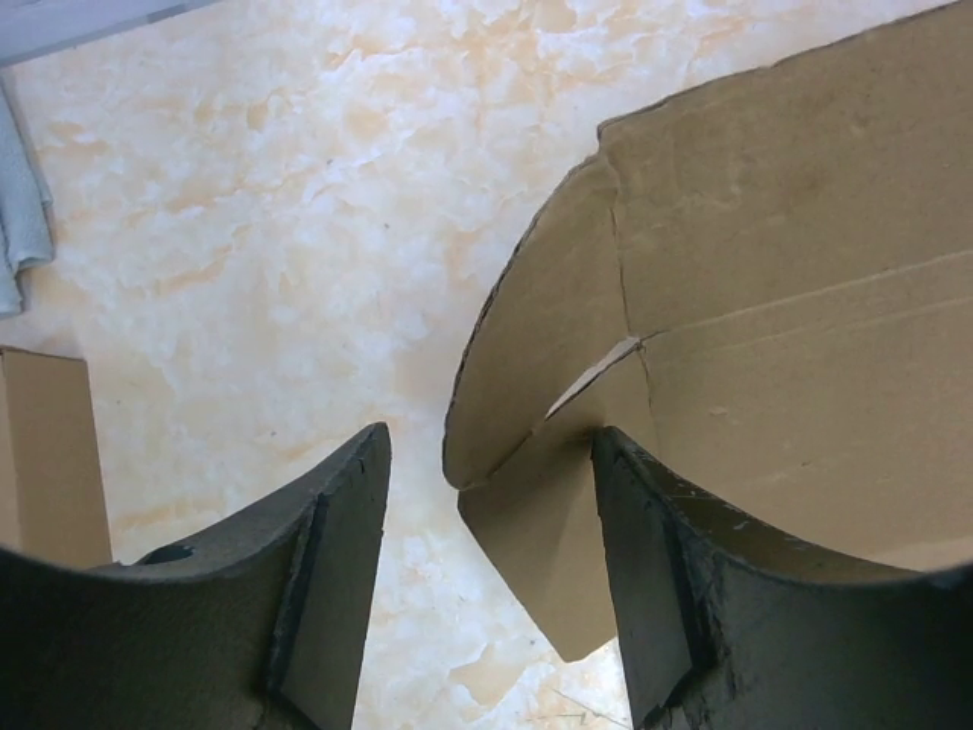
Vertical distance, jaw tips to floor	7.7 in
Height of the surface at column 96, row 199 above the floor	0.0 in
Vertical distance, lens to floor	13.6 in
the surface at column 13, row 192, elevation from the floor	0.7 in
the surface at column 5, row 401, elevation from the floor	2.3 in
